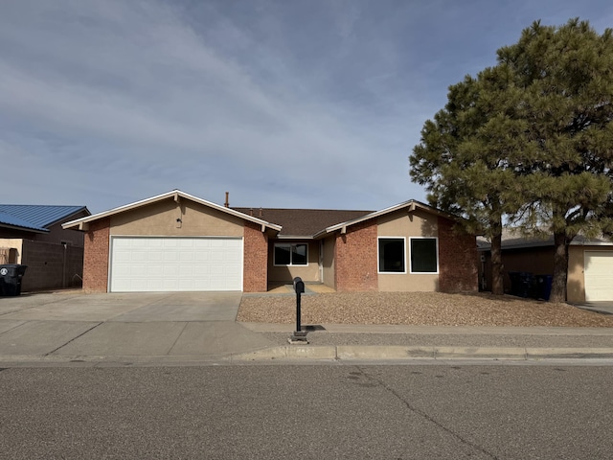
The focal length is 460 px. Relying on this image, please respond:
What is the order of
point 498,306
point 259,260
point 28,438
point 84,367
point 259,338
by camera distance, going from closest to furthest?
point 28,438
point 84,367
point 259,338
point 498,306
point 259,260

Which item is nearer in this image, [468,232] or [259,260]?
[468,232]

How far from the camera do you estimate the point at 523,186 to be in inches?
502

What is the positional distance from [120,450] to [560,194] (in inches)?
480

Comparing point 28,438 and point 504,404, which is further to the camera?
point 504,404

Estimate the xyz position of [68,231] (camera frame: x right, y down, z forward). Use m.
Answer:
(-14.33, 0.09, 27.48)

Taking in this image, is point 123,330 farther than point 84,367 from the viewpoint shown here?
Yes

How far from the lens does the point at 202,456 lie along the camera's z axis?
3.86 meters

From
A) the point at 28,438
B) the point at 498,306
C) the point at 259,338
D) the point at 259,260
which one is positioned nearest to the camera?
the point at 28,438

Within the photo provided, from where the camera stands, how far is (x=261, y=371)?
6961 millimetres

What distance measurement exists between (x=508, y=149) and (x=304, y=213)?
16.4m

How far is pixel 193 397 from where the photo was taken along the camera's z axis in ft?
18.2

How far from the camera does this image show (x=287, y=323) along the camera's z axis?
35.5 ft

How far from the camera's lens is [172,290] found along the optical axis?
17.8m

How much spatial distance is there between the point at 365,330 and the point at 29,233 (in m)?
20.0

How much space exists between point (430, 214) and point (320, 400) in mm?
14971

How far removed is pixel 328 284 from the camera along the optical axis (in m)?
21.5

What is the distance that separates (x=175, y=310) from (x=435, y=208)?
37.0 feet

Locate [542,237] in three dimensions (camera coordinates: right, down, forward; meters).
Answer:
(6.78, 0.21, 13.11)

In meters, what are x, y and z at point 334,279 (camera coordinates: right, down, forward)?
(1.19, 2.08, 19.27)

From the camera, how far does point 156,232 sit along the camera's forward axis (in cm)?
1803

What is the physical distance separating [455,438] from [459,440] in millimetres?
48

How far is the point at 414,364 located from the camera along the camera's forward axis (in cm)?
767
